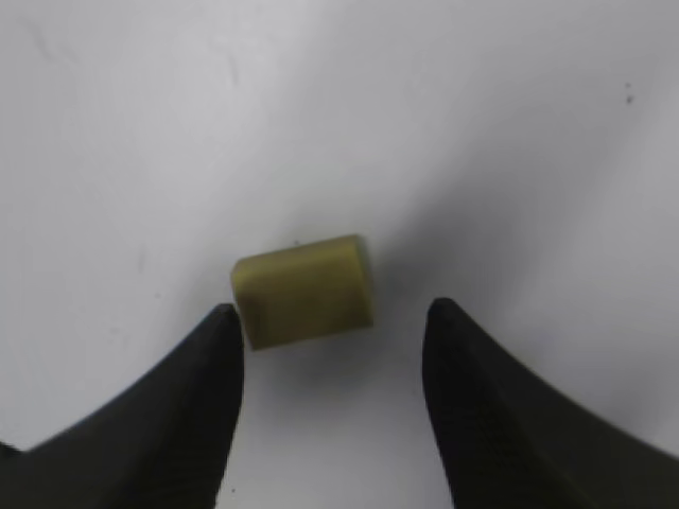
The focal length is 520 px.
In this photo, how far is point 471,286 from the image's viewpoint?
0.12m

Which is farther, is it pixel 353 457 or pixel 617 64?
pixel 353 457

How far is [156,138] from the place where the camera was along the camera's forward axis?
0.11 metres

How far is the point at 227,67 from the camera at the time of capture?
106 mm

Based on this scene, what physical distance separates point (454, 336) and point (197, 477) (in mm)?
51

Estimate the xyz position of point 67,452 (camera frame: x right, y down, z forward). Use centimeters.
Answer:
(-3.4, 2.7, 6.5)

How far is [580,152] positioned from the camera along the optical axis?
0.11 meters

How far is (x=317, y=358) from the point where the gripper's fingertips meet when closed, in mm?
9

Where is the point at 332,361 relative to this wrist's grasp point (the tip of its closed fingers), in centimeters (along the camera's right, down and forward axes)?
(-0.1, 0.5, 0.7)

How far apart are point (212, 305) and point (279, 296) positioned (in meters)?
0.02

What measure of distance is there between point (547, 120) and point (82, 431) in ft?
0.33

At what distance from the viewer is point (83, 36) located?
0.10 meters

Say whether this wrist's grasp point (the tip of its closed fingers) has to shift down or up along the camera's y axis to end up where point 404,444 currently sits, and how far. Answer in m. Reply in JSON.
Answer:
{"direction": "down", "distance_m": 0.029}

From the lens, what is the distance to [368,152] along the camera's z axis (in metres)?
0.11

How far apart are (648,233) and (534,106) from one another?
0.132 feet

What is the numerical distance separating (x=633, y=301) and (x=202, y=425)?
0.328 ft

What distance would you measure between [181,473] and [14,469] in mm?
22

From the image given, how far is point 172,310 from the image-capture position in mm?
122

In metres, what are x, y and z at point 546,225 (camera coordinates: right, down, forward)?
(0.046, -0.002, 0.117)

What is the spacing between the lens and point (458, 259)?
0.392ft

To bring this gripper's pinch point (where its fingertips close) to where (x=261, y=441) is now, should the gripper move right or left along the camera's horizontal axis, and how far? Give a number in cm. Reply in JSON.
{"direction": "left", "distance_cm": 1.9}

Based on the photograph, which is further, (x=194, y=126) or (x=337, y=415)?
(x=337, y=415)

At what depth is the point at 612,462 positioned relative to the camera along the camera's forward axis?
0.208 feet

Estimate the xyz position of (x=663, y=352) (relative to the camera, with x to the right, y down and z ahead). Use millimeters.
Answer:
(78, 28, 127)

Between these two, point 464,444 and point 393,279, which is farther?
point 393,279
